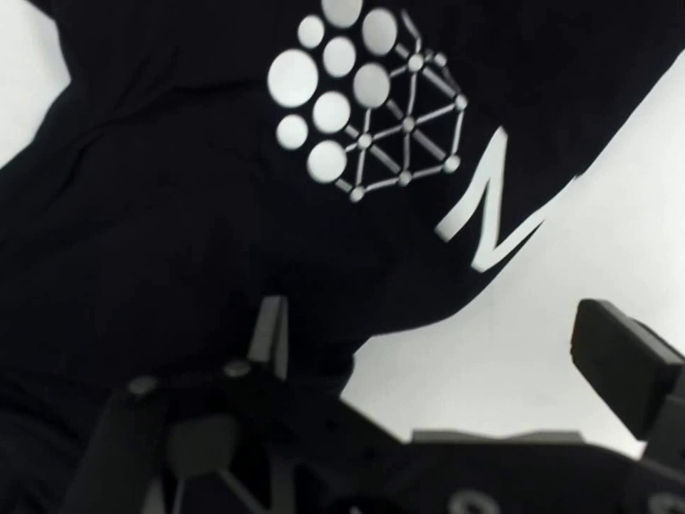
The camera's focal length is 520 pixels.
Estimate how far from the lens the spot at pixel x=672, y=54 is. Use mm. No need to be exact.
262 millimeters from the camera.
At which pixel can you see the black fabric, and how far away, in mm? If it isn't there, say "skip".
x=157, y=215, 255 millimeters
